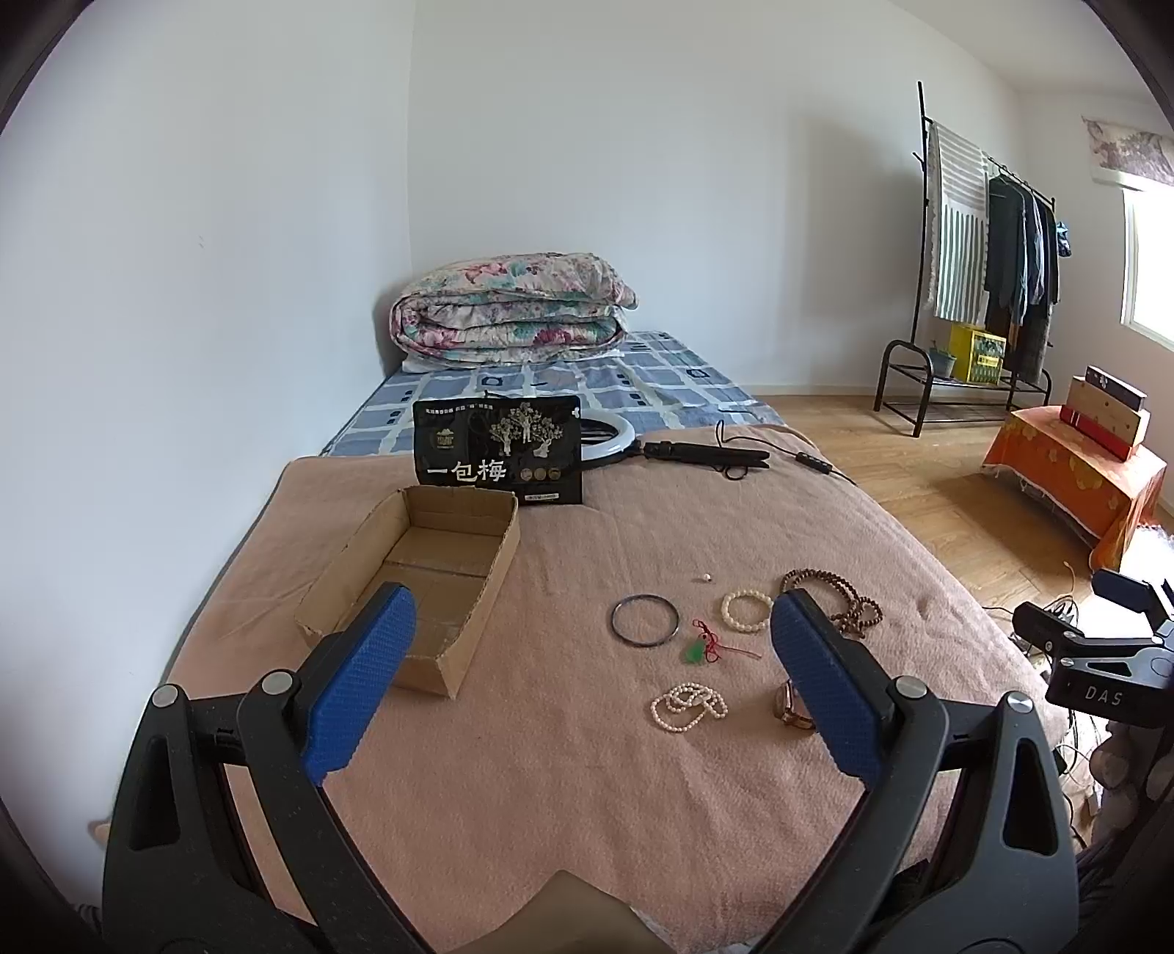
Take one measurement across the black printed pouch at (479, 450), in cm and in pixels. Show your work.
True size ≈ 23.9 cm
Edges: (413, 450), (582, 450)
Apparent size = 582 - 413 = 169 px
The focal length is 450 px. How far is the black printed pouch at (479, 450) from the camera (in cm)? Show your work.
Distance from the camera = focal length × true size / apparent size = 450 × 23.9 / 169 = 63.6 cm
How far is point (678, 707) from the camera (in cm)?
34.5
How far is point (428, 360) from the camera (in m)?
1.29
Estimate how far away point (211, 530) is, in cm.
45.8
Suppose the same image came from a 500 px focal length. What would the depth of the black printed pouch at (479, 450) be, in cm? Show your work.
Distance from the camera = focal length × true size / apparent size = 500 × 23.9 / 169 = 70.7 cm
